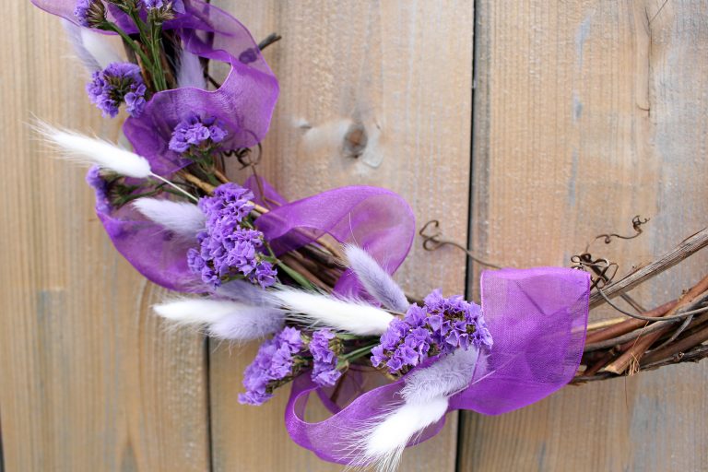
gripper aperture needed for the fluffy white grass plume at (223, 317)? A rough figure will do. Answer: about 14 mm
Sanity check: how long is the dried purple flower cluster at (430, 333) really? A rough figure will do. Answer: about 40 mm
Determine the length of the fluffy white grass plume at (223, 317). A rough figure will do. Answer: about 50 mm
